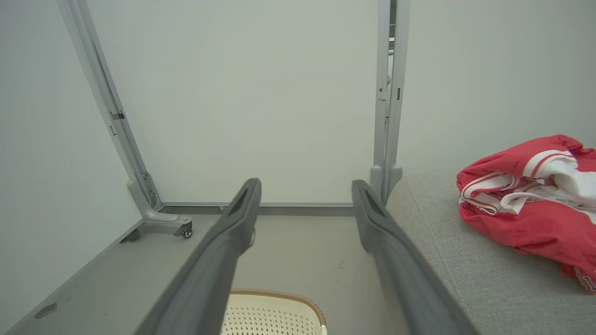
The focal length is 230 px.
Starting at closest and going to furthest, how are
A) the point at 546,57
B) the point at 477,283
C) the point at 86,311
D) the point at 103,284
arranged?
the point at 477,283 < the point at 546,57 < the point at 86,311 < the point at 103,284

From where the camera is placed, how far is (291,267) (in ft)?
2.426

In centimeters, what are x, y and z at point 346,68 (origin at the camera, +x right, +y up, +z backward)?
(15.8, 31.2, -70.9)

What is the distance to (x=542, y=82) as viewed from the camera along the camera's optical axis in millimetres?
627

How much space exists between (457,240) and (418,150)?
0.512m

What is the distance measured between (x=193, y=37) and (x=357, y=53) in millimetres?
534

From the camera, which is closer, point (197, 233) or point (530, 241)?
point (530, 241)

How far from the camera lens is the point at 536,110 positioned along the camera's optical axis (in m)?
0.660

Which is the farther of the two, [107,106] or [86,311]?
[107,106]

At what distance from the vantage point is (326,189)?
2.937ft

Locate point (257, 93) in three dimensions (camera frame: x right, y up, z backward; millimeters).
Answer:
(-132, 257, -785)

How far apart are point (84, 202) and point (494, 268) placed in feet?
3.387

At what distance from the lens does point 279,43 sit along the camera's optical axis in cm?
70.8

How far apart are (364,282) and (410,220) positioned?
33.4 centimetres

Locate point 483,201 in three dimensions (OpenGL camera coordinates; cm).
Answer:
(26.5, -4.8, -31.5)

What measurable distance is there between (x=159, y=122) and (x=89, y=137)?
0.743 ft

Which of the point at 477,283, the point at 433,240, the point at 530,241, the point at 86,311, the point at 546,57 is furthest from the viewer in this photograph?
the point at 86,311

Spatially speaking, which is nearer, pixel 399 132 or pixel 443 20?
pixel 443 20

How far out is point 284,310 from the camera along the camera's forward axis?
1.615ft

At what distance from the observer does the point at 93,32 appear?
2.525 ft

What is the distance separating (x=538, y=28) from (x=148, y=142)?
135.5cm

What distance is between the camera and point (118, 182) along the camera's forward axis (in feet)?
2.727

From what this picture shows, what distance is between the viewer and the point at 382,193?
85.2 centimetres
